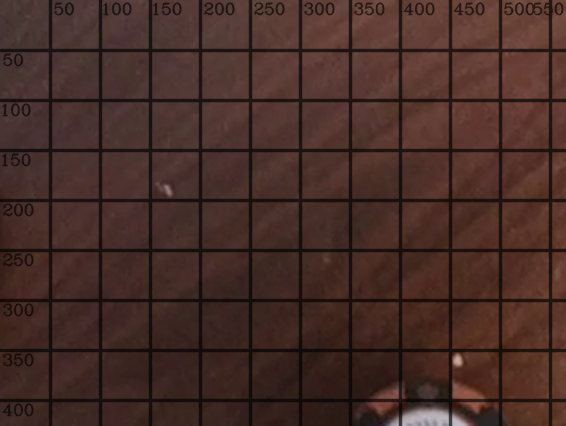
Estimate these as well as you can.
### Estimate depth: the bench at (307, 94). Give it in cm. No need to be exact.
23 cm.

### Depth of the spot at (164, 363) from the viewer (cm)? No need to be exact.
22 cm from the camera.

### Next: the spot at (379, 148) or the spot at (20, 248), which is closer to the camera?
It looks like the spot at (379, 148) is nearer.

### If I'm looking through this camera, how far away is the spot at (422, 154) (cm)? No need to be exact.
Looks like 21 cm.

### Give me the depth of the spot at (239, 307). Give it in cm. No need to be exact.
Its depth is about 22 cm.

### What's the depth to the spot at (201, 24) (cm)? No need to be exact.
The camera is 25 cm from the spot at (201, 24).

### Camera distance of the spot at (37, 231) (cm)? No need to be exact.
25 cm or so.

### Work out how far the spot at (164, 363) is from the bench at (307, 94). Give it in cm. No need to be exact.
Straight line: 10 cm.

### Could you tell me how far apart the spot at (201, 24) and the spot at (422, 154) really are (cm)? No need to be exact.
Straight line: 10 cm.

